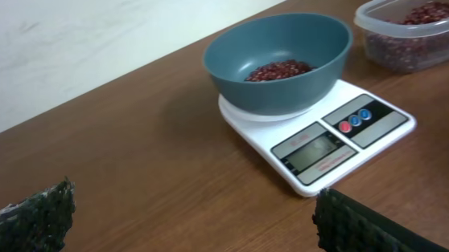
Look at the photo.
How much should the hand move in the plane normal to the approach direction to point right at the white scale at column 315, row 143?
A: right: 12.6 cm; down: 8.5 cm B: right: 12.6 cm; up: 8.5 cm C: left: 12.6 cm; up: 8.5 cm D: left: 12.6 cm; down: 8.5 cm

A

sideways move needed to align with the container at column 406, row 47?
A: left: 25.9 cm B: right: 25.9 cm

B

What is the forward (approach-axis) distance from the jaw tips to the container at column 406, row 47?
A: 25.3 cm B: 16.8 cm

A

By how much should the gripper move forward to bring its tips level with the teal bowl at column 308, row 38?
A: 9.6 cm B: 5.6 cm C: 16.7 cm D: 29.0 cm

D

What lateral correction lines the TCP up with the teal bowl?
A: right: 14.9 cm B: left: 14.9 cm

A

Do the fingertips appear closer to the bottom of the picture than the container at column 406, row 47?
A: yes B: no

A

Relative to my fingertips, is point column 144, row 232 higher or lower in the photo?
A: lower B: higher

A

